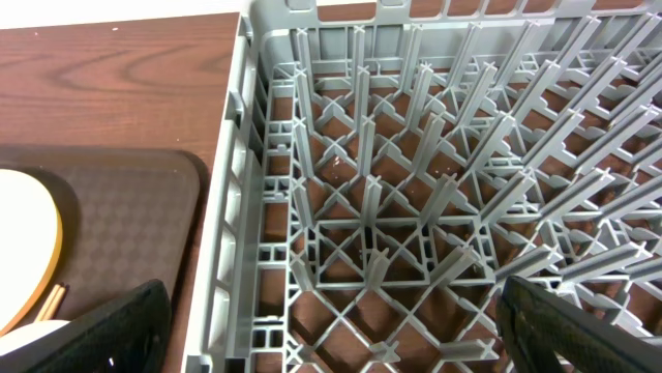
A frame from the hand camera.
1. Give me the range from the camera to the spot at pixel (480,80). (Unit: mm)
It's about 303mm away.
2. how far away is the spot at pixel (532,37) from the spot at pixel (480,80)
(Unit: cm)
Close to 11.2cm.
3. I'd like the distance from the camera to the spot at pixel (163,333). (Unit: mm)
94mm.
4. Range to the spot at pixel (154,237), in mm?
It's 314mm away.
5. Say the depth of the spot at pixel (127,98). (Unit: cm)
I'd say 40.1cm.
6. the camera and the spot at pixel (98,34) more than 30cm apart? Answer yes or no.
Yes.
